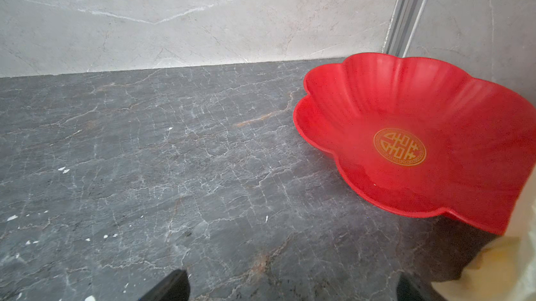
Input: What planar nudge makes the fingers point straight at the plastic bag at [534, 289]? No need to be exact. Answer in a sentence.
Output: The offset is 11 cm right and 1 cm down.
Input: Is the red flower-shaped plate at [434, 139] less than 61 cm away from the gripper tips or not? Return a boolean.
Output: true
